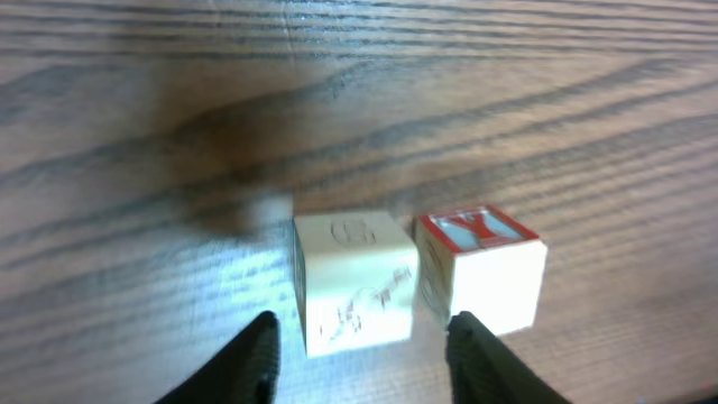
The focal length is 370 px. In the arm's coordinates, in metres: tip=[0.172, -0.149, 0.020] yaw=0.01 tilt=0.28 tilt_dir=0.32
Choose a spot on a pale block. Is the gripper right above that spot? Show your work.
Pale block: pixel (355, 251)
Spot straight below the gripper: (355, 327)
Error right in the image ≈ 0.001 m
Error up in the image ≈ 0.021 m
Image right, in the arm's axes = (cos(yaw), sin(yaw)) = (cos(0.01), sin(0.01)) = (1.000, 0.010)
Image up, in the arm's axes = (-sin(yaw), cos(yaw)) = (-0.010, 1.000)
Move = error right × image right + error up × image up = 0.001 × (1.000, 0.010) + 0.021 × (-0.010, 1.000) = (0.001, 0.021) m
Goal = tip + move = (0.172, -0.149) + (0.001, 0.021) = (0.173, -0.128) m
Length of the move = √(0.001² + 0.021²) = 0.021 m
Lined up (within 0.02 m)? 0.021 ≥ 0.02, so no
